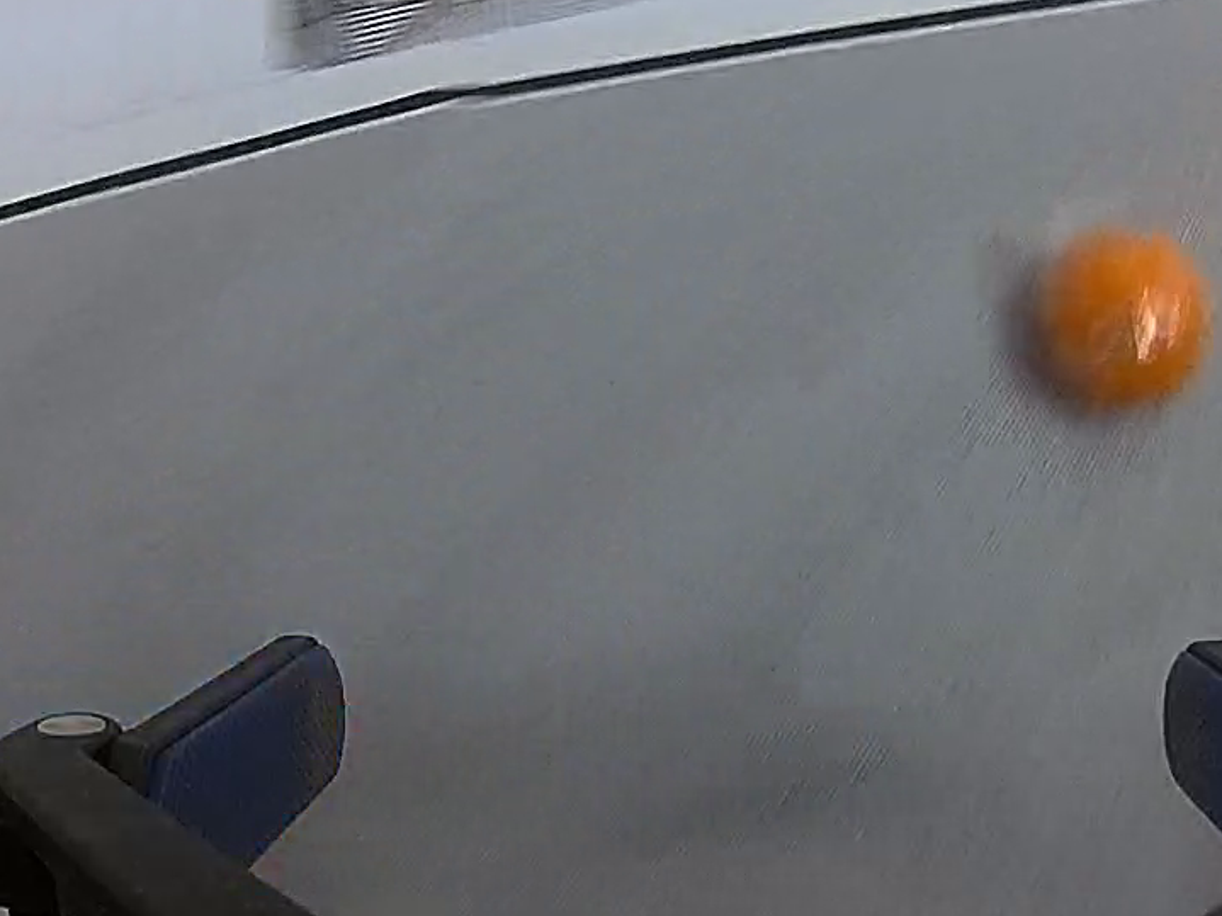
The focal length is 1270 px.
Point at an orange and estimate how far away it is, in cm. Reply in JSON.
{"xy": [1124, 310], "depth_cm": 25.5}
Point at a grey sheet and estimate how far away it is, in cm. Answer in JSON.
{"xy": [746, 633], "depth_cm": 25.0}
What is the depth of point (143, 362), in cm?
29.1
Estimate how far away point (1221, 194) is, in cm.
30.2
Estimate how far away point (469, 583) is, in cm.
25.8
